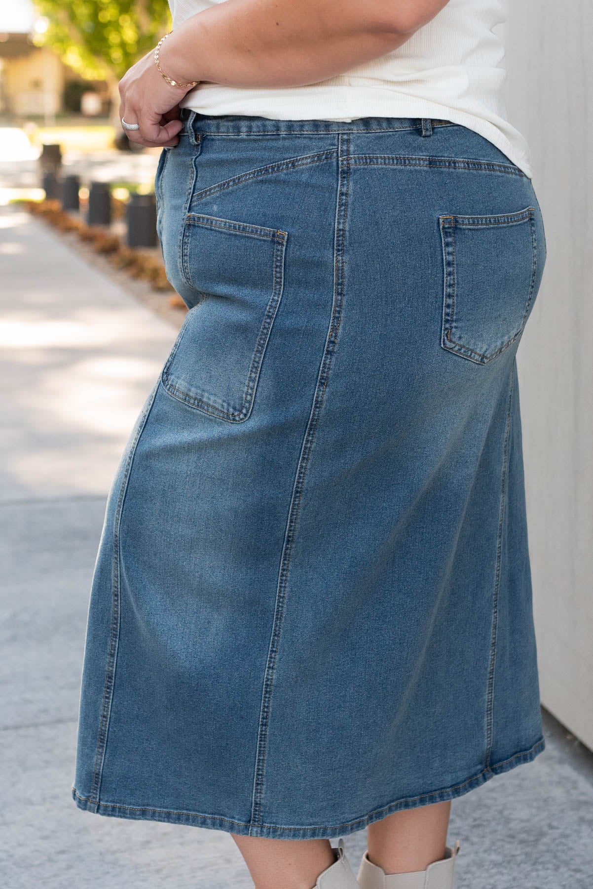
true distance the denim skirt at <322, 488> to the waistband at <302, 126> (feet):
1.3
the denim skirt at <322, 488> depth value (feet):
5.9
camera-to-skirt hem distance (feet):
6.2
the gold chain bracelet at <163, 72> ↔ the skirt hem at <306, 829> distance (feet):
2.9
farther from camera (the point at <478, 732> vs the patch pocket at <225, 315>):
point at <478, 732>
camera depth of the gold chain bracelet (feet):
6.0
the point at <196, 248> → the patch pocket at <225, 315> length (feet):
0.3
